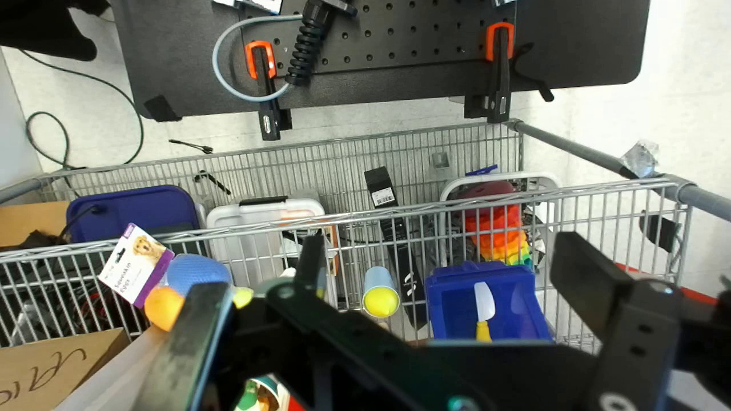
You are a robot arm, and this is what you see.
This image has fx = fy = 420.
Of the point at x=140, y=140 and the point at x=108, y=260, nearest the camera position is the point at x=108, y=260.
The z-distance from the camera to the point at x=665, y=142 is 4 feet.
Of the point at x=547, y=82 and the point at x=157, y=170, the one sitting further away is the point at x=157, y=170.
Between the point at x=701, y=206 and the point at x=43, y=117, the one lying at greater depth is the point at x=43, y=117.
